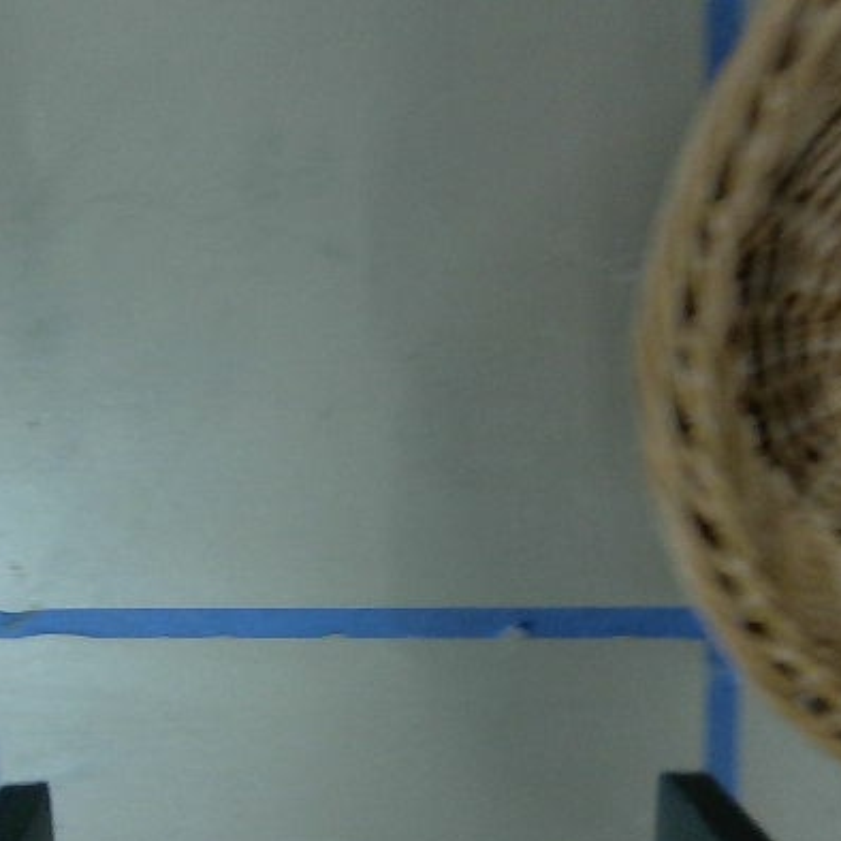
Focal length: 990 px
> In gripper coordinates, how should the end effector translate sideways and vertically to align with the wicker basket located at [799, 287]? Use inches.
right by 5.0, up by 3.4
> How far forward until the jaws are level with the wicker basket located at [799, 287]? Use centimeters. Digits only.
11.3
